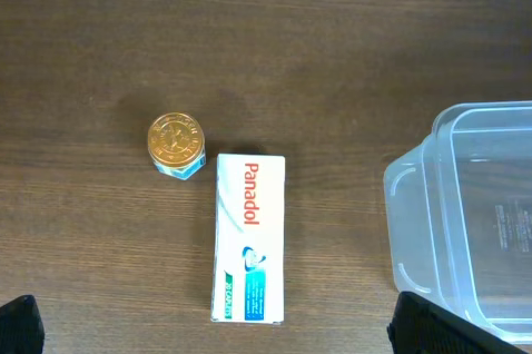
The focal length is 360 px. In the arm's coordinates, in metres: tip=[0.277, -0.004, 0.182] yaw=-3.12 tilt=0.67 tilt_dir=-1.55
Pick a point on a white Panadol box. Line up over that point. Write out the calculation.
White Panadol box: pixel (247, 294)
Where the gripper would land: (218, 284)
Error right in the picture: about 0.020 m
Error up in the picture: about -0.006 m
Picture right, in the arm's axes = (cos(yaw), sin(yaw)) = (cos(-3.12), sin(-3.12)) = (-1.000, -0.022)
Picture up, in the arm's axes = (-sin(yaw), cos(yaw)) = (0.022, -1.000)
Move = error right * picture right + error up * picture up = 0.020 * (-1.000, -0.022) + (-0.006) * (0.022, -1.000) = (-0.020, 0.006) m
Goal = tip + move = (0.277, -0.004) + (-0.020, 0.006) = (0.257, 0.002) m
Distance to move = sqrt((-0.020)^2 + 0.006^2) = 0.021 m
Lined up already (within 0.02 m)? 0.021 >= 0.02, so no
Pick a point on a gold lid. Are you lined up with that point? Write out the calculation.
Gold lid: pixel (176, 136)
Where the gripper would land: (218, 284)
Error right in the picture: about -0.030 m
Error up in the picture: about 0.101 m
Picture right, in the arm's axes = (cos(yaw), sin(yaw)) = (cos(-3.12), sin(-3.12)) = (-1.000, -0.022)
Picture up, in the arm's axes = (-sin(yaw), cos(yaw)) = (0.022, -1.000)
Move = error right * picture right + error up * picture up = -0.030 * (-1.000, -0.022) + 0.101 * (0.022, -1.000) = (0.032, -0.100) m
Goal = tip + move = (0.277, -0.004) + (0.032, -0.100) = (0.309, -0.104) m
Distance to move = sqrt(0.032^2 + (-0.100)^2) = 0.105 m
Lined up (within 0.02 m)? 0.105 >= 0.02, so no
